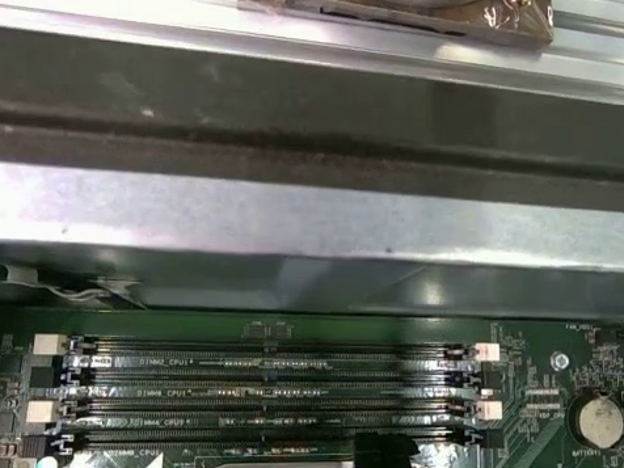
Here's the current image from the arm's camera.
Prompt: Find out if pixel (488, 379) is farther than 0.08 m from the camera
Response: yes

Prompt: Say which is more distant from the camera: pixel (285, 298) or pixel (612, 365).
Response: pixel (612, 365)

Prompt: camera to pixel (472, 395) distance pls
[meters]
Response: approx. 0.185 m

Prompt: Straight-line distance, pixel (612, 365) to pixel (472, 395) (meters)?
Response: approx. 0.071 m

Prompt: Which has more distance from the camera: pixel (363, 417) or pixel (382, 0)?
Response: pixel (382, 0)

